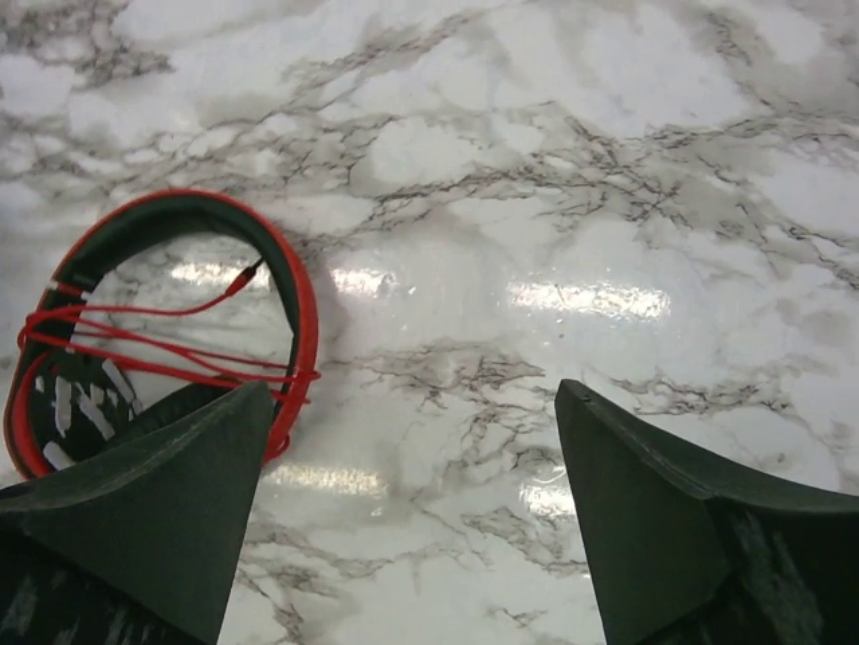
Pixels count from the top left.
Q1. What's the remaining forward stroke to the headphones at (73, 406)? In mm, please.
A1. 69mm

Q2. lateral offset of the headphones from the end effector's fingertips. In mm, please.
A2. left 189mm

